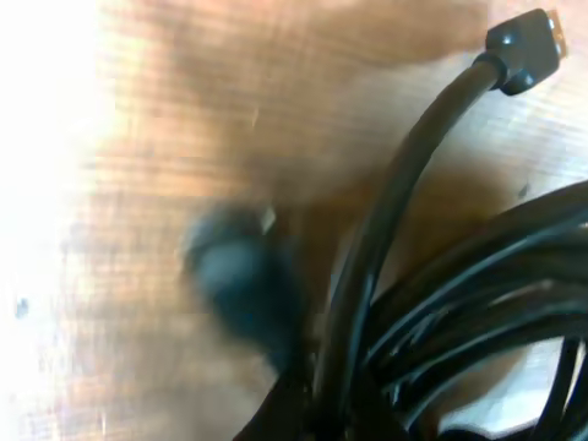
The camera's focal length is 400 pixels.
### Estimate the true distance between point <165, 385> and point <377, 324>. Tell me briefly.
I'd say 0.056 m.

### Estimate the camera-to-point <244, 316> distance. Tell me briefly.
The camera is 0.105 m from point <244, 316>.

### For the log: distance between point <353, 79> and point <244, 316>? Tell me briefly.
Around 0.066 m.

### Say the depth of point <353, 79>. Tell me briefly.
Approximately 0.095 m.

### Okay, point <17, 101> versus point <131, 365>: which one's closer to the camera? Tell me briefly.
The nearer one is point <17, 101>.

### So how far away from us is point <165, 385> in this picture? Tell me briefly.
0.104 m, roughly.

